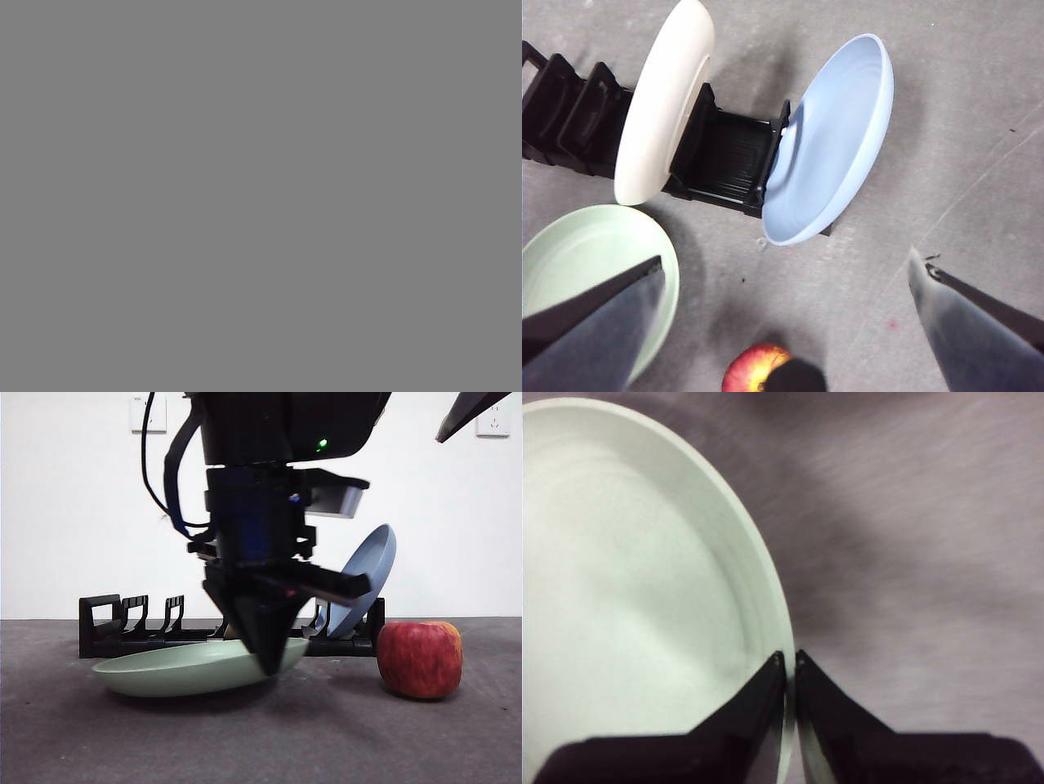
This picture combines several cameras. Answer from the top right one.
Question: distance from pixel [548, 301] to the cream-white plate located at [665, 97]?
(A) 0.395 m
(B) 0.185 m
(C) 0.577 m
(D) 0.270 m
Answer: D

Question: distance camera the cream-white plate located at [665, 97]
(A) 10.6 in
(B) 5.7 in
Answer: A

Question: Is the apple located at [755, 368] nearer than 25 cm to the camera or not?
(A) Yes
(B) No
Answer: B

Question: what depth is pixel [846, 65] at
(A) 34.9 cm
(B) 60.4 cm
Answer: A

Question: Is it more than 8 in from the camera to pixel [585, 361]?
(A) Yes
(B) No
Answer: B

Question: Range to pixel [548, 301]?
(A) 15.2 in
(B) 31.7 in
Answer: A

